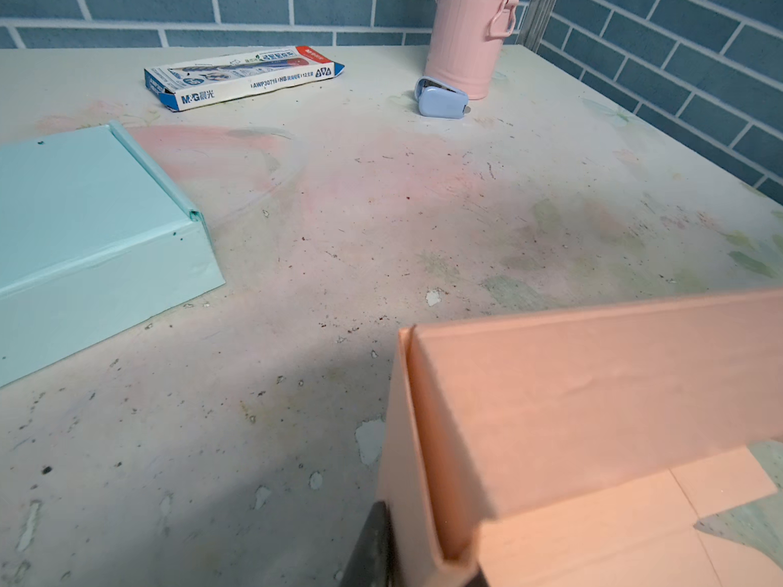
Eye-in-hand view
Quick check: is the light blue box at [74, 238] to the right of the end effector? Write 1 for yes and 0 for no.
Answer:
0
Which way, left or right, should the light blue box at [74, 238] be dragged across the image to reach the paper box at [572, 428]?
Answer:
right
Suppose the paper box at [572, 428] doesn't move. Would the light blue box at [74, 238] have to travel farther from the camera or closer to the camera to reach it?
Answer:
closer
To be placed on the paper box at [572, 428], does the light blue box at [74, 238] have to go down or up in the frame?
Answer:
down
